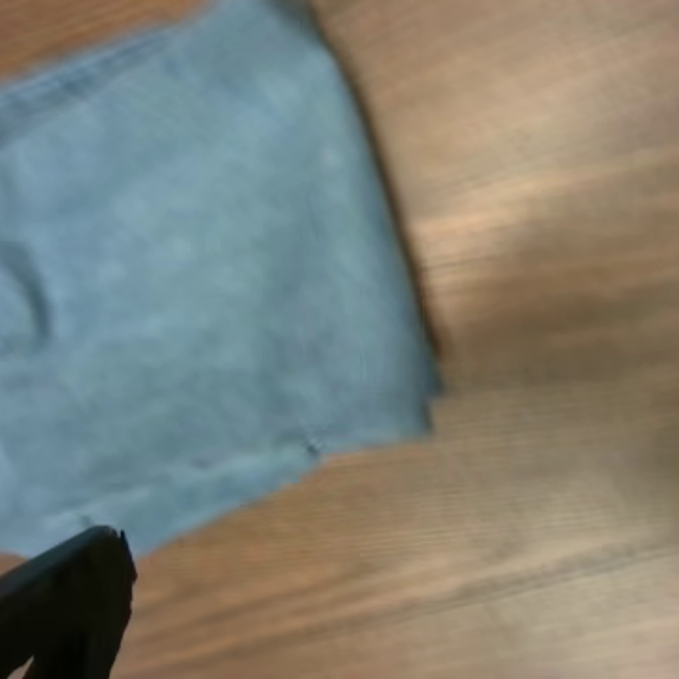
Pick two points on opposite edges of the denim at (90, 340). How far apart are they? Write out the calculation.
Physical size ≈ 24.8 cm
Endpoints: (5, 85), (159, 544)
Apparent size = √((159 − 5)² + (544 − 85)²) = 484 px
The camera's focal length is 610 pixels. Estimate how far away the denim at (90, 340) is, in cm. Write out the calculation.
Depth = focal length × physical size / apparent size = 610 × 24.8 / 484 = 31.3 cm
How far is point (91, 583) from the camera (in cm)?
8.4
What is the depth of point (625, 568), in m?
0.283
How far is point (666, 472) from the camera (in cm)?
27.1
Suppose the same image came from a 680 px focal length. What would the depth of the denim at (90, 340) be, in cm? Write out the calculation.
Depth = focal length × physical size / apparent size = 680 × 24.8 / 484 = 34.8 cm
